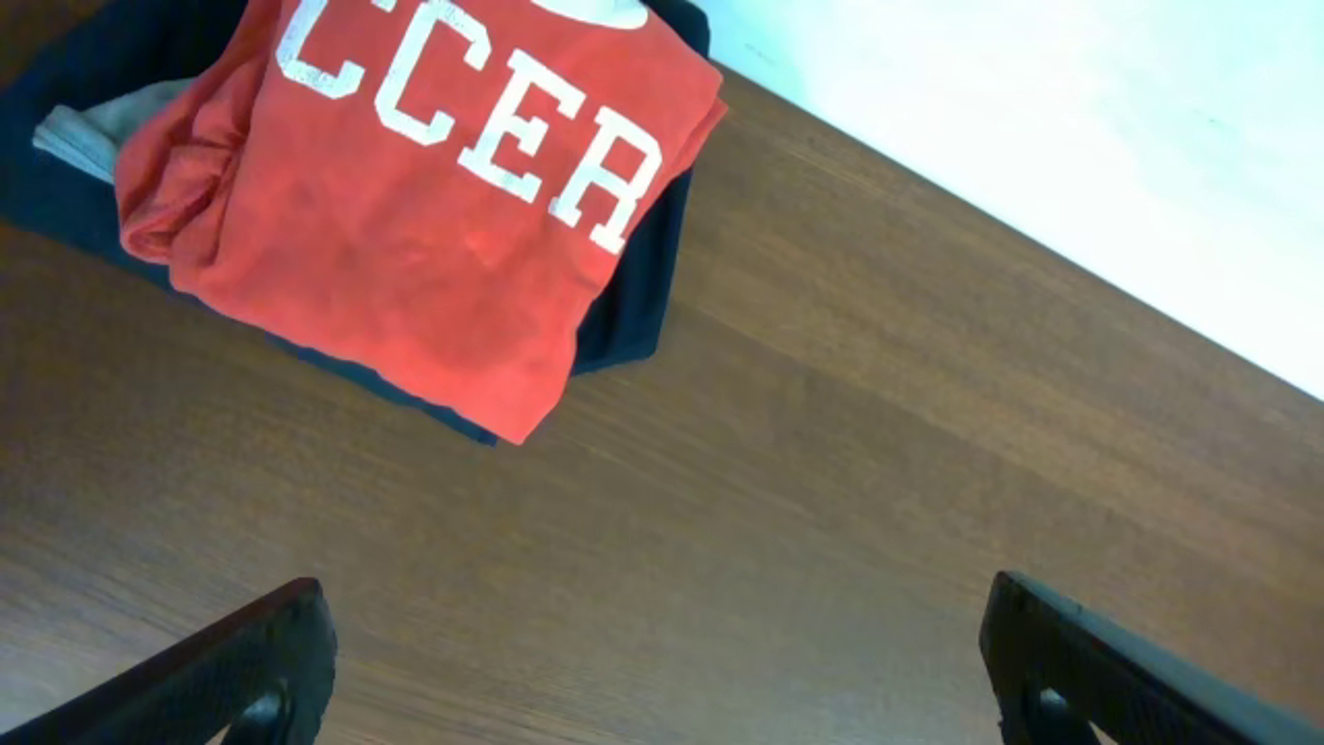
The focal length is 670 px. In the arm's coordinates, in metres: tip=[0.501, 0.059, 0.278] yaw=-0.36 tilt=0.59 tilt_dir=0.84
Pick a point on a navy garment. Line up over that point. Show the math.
Navy garment: at (149, 40)
Spot straight below the gripper: (539, 479)
Error right in the picture ≈ -0.180 m
Error up in the picture ≈ 0.198 m
Picture right, in the arm's axes = (cos(yaw), sin(yaw)) = (cos(-0.36), sin(-0.36)) = (0.936, -0.352)
Picture up, in the arm's axes = (-sin(yaw), cos(yaw)) = (0.352, 0.936)
Move = error right × picture right + error up × picture up = -0.180 × (0.936, -0.352) + 0.198 × (0.352, 0.936) = (-0.099, 0.249) m
Goal = tip + move = (0.501, 0.059) + (-0.099, 0.249) = (0.402, 0.308) m
Length of the move = √((-0.099)² + 0.249²) = 0.268 m
Lined up before the move (within 0.02 m)? 0.268 ≥ 0.02, so no
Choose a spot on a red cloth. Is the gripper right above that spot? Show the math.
Red cloth: at (323, 224)
Spot straight below the gripper: (539, 479)
Error right in the picture ≈ -0.090 m
Error up in the picture ≈ 0.104 m
Picture right, in the arm's axes = (cos(yaw), sin(yaw)) = (cos(-0.36), sin(-0.36)) = (0.936, -0.352)
Picture up, in the arm's axes = (-sin(yaw), cos(yaw)) = (0.352, 0.936)
Move = error right × picture right + error up × picture up = -0.090 × (0.936, -0.352) + 0.104 × (0.352, 0.936) = (-0.048, 0.129) m
Goal = tip + move = (0.501, 0.059) + (-0.048, 0.129) = (0.453, 0.188) m
Length of the move = √((-0.048)² + 0.129²) = 0.138 m
Lined up (within 0.02 m)? 0.138 ≥ 0.02, so no
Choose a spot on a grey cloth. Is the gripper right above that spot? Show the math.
Grey cloth: at (79, 135)
Spot straight below the gripper: (539, 479)
Error right in the picture ≈ -0.191 m
Error up in the picture ≈ 0.143 m
Picture right, in the arm's axes = (cos(yaw), sin(yaw)) = (cos(-0.36), sin(-0.36)) = (0.936, -0.352)
Picture up, in the arm's axes = (-sin(yaw), cos(yaw)) = (0.352, 0.936)
Move = error right × picture right + error up × picture up = -0.191 × (0.936, -0.352) + 0.143 × (0.352, 0.936) = (-0.128, 0.201) m
Goal = tip + move = (0.501, 0.059) + (-0.128, 0.201) = (0.373, 0.260) m
Length of the move = √((-0.128)² + 0.201²) = 0.238 m
Lined up (within 0.02 m)? 0.238 ≥ 0.02, so no
